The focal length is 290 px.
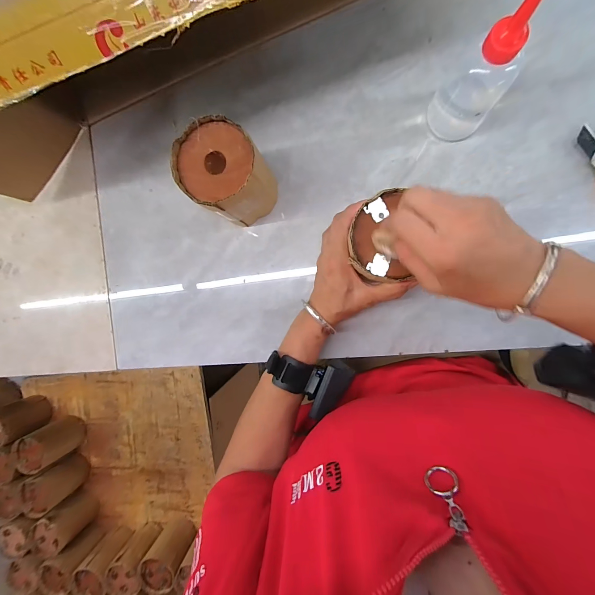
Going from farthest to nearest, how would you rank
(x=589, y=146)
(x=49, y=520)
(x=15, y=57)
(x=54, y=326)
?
1. (x=49, y=520)
2. (x=54, y=326)
3. (x=589, y=146)
4. (x=15, y=57)

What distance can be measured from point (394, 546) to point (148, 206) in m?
0.452

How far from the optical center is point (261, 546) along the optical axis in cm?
21.2

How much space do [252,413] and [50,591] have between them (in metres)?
0.845

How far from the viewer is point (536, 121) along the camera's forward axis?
1.098 ft

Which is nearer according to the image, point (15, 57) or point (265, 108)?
point (15, 57)

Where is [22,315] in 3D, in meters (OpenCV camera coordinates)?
(-0.429, 0.028, 0.444)

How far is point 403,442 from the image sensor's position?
21.7cm

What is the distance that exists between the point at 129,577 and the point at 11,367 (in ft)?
1.810

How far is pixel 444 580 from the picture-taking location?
0.157m

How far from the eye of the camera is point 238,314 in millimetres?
395

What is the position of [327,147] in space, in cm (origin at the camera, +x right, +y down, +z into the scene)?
(3.9, -19.2, 36.4)

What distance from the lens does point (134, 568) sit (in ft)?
2.082

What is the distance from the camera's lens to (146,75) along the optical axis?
1.285 ft

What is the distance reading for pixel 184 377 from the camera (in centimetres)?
70.1

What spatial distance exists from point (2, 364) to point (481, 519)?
637 millimetres

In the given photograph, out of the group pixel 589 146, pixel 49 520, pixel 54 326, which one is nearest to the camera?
pixel 589 146

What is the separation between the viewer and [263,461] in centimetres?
29.7

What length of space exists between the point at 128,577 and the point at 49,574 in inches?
7.95

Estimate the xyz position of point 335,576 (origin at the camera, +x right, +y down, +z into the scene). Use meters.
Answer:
(0.022, 0.160, 0.164)

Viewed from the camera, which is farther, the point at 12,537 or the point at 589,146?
the point at 12,537

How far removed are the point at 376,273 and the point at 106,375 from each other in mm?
754

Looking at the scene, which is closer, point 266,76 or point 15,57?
point 15,57
